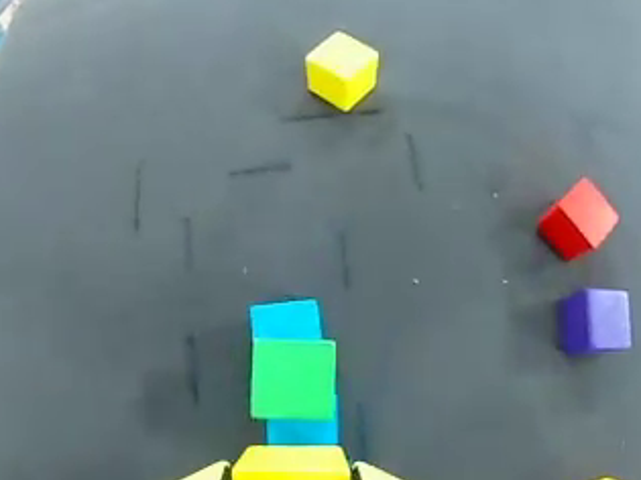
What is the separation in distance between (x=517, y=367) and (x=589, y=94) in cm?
21.1

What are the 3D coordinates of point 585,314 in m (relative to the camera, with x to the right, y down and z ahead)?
(0.135, 0.032, 0.185)

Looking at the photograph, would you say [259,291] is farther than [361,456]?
Yes

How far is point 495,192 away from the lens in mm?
235

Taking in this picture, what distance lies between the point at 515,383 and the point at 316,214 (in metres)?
0.140

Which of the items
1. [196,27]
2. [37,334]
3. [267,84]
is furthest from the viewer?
[196,27]

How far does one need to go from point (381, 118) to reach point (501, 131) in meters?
0.077

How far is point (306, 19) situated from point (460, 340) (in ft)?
0.777

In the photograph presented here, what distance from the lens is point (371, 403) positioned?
199 millimetres

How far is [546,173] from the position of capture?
0.239m

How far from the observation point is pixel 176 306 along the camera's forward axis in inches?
8.55

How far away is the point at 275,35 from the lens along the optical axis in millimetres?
277

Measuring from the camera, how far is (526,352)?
0.205 m

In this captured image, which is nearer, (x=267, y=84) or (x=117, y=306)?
(x=117, y=306)

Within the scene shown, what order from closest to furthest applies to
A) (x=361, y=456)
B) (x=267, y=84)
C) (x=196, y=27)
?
(x=361, y=456)
(x=267, y=84)
(x=196, y=27)

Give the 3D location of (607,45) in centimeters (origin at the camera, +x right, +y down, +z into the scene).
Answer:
(24.7, -17.8, 28.3)

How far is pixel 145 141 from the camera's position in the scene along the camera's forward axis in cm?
25.1

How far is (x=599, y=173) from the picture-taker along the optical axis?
9.47 inches

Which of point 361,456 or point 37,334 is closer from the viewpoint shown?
point 361,456

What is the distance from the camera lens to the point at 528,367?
203 millimetres

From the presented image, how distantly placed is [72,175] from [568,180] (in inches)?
12.50

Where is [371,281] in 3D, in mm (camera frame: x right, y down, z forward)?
(26, 21, 219)

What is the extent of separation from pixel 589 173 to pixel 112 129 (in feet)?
1.027
